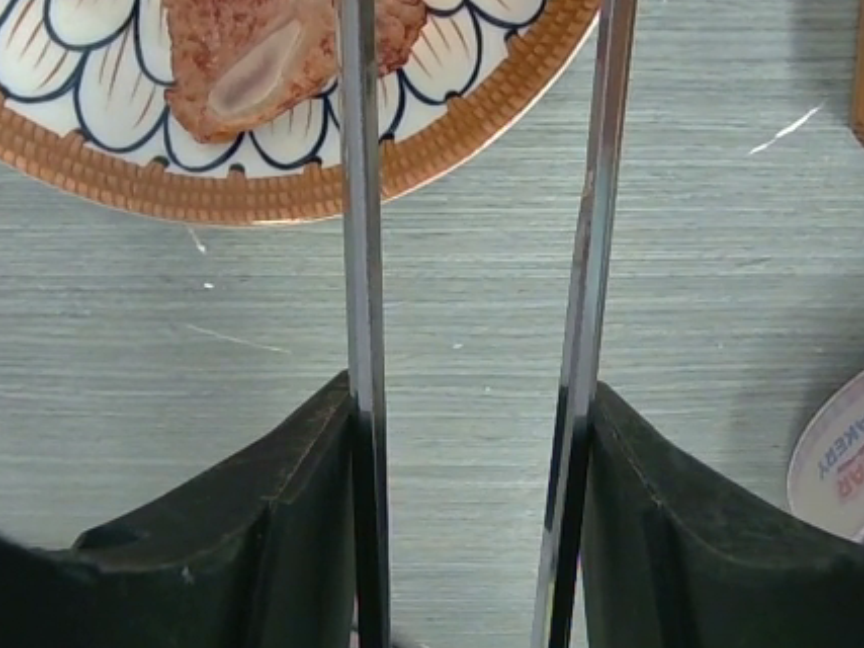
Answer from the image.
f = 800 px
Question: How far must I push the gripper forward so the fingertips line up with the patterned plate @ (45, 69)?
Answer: About 93mm.

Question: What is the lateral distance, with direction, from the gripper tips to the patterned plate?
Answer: Left: 111mm.

